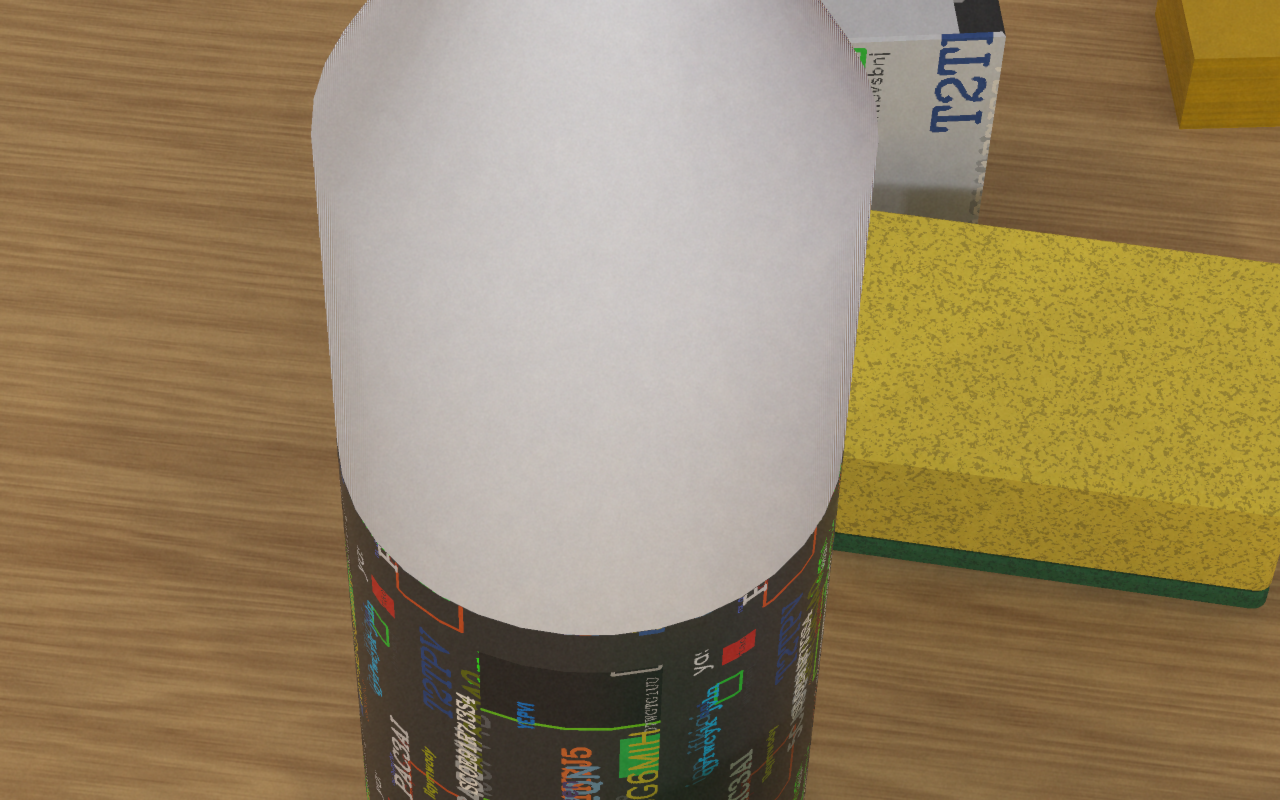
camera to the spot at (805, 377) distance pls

51.7 cm.

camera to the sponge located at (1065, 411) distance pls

72.6 cm.

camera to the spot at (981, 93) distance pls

76.0 cm.

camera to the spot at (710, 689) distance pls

56.8 cm.

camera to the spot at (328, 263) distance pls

51.7 cm.

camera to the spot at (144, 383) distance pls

77.4 cm.

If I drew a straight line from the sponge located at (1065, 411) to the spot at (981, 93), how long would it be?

8.2 cm.

